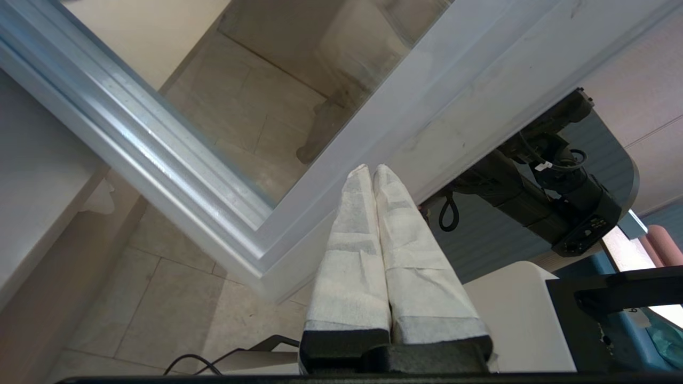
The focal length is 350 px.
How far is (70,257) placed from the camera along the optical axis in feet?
2.275

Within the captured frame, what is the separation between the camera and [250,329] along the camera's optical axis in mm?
1213

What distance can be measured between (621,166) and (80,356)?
4.847 ft

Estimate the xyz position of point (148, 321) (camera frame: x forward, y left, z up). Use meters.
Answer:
(1.033, 0.570, -0.366)

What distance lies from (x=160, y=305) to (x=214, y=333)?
0.625 ft

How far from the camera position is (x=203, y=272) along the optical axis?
1.194 metres

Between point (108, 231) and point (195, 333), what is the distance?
0.487 m

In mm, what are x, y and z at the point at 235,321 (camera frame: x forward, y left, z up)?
(1189, 360, -418)

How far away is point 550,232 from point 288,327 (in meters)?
1.023

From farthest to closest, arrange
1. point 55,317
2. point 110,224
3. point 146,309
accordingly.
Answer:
1. point 146,309
2. point 110,224
3. point 55,317

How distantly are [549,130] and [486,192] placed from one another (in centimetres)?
11.7

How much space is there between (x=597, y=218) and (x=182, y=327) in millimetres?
1099

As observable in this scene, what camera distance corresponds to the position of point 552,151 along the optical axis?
1.395 ft

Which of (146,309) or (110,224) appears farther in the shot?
(146,309)

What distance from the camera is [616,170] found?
0.890 m

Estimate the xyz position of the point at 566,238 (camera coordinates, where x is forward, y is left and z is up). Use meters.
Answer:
(0.543, -0.352, -0.063)

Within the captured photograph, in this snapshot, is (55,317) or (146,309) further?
(146,309)

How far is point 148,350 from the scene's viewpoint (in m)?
1.000

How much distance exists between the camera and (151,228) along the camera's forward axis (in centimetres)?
116.1

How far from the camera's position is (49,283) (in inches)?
25.68

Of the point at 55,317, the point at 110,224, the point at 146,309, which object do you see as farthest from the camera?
the point at 146,309

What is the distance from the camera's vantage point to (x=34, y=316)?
2.024ft
